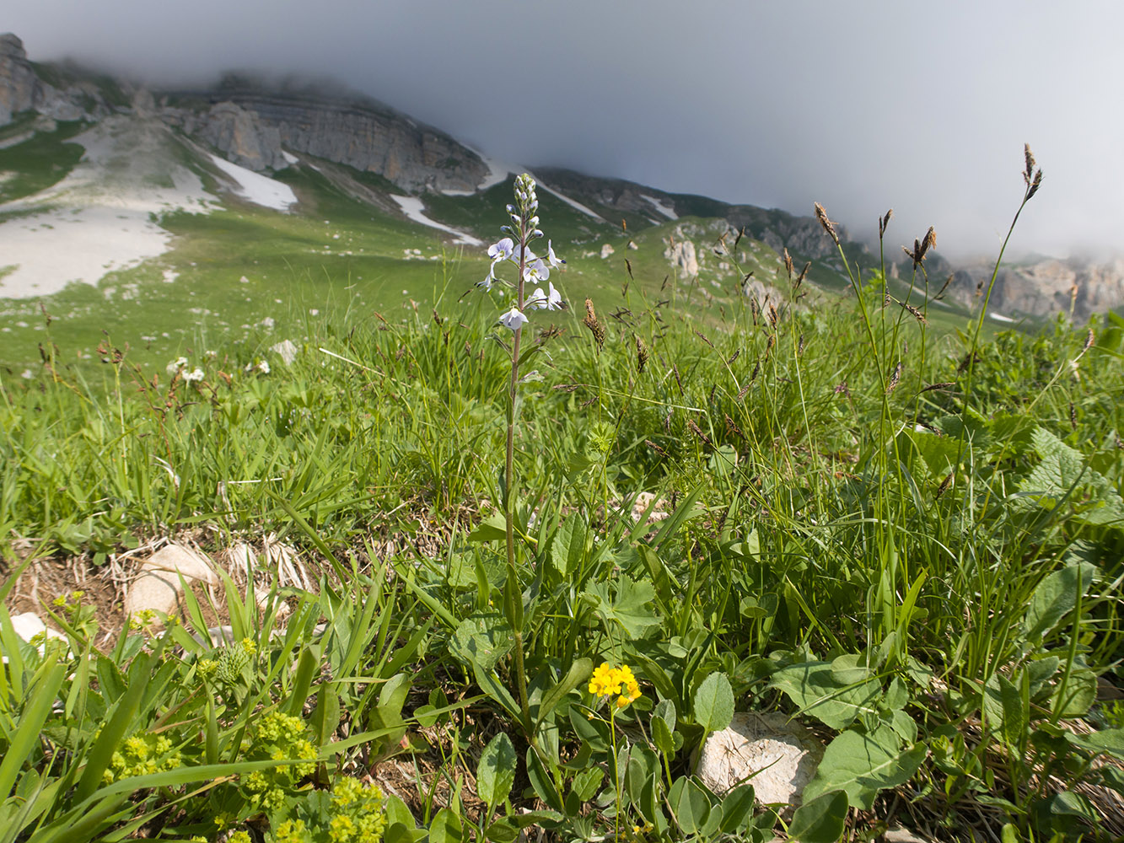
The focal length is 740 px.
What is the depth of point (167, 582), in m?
0.60
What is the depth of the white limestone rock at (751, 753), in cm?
45.4
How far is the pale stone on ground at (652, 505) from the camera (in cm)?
71.2
